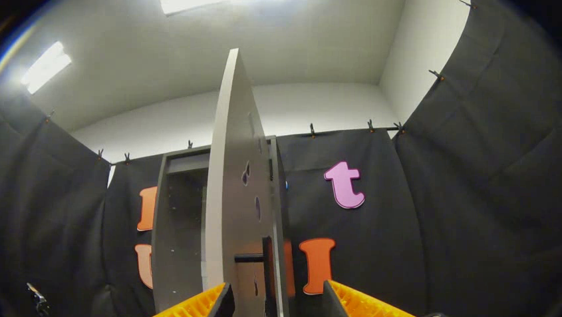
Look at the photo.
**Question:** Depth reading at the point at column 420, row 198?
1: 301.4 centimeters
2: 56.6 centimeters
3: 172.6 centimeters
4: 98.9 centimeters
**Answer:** 4

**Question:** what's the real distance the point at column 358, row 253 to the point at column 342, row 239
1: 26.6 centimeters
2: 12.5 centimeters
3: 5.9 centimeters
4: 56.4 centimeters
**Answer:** 2

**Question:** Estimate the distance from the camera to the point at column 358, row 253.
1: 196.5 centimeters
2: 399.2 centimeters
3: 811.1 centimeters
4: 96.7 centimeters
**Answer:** 4

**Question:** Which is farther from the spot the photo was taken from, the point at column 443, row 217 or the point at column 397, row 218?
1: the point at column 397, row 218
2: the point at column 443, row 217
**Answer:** 1

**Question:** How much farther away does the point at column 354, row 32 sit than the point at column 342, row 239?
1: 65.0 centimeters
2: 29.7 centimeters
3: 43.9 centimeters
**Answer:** 1

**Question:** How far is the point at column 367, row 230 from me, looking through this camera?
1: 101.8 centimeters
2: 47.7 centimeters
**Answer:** 1

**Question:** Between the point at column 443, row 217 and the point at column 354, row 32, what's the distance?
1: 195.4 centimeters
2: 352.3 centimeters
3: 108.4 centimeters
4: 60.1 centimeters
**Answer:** 1

